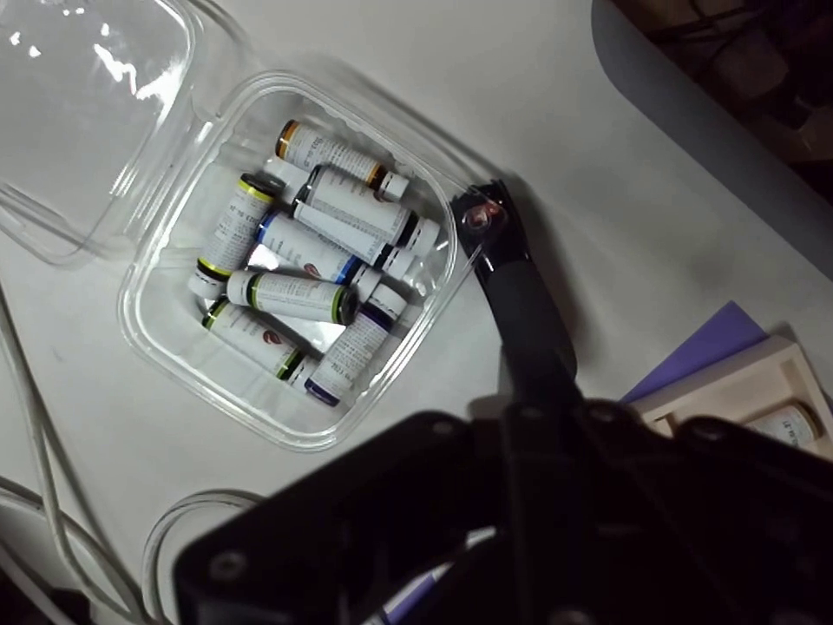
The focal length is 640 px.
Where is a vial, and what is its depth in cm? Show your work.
Position in the image: (308, 148)
Edge pixels: (280, 135), (402, 195)
Apparent span = √((402 - 280)² + (195 - 135)²) = 136 px
Actual span ≈ 7.9 cm
Distance = focal length × actual span / apparent span = 640 × 7.9 / 136 = 37.2 cm
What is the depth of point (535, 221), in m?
0.393
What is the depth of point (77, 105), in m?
0.393
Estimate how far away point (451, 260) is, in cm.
38.6
